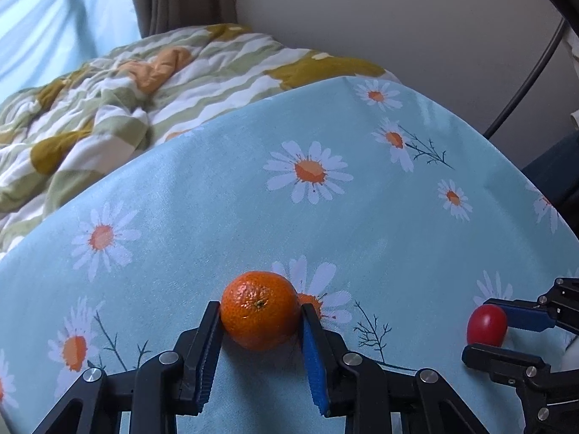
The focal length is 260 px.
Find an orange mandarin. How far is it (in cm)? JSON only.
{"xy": [259, 314], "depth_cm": 10.0}
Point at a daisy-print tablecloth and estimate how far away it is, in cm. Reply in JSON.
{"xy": [200, 204], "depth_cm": 16.1}
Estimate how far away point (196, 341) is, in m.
0.088
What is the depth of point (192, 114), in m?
0.469
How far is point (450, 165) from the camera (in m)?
0.192
